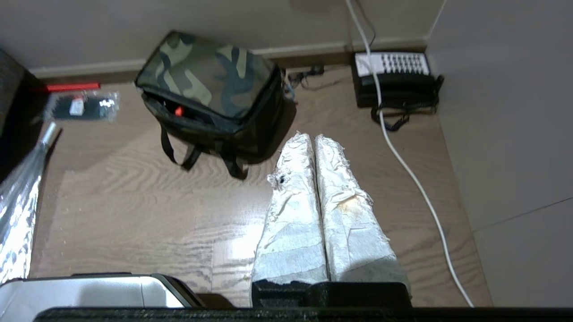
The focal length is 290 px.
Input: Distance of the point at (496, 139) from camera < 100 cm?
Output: Yes
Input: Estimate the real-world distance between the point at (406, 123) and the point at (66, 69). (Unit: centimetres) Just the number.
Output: 99.0
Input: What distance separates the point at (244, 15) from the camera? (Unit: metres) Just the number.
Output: 0.709
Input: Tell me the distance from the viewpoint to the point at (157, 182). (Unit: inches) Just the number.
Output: 30.0
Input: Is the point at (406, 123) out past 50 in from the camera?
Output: No
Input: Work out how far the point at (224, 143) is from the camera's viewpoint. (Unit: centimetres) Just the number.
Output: 65.8
